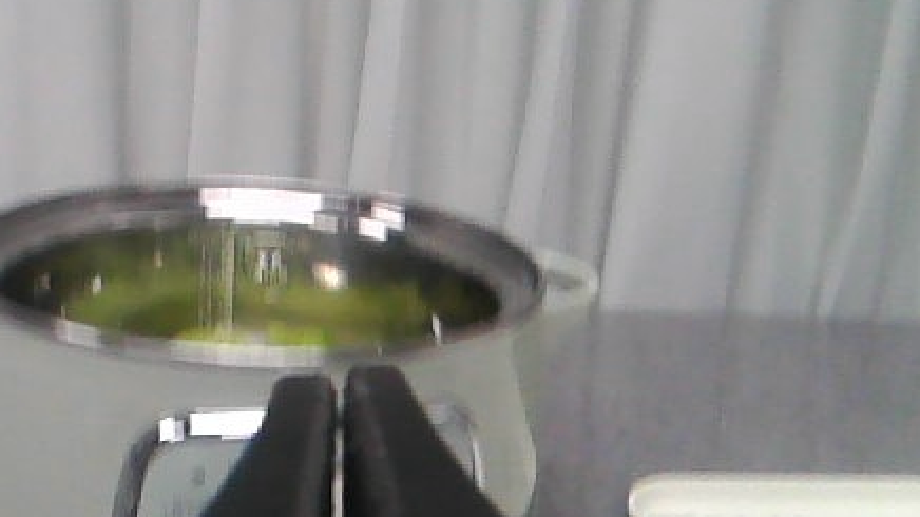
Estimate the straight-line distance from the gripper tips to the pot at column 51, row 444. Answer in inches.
About 9.1 in from the pot at column 51, row 444.
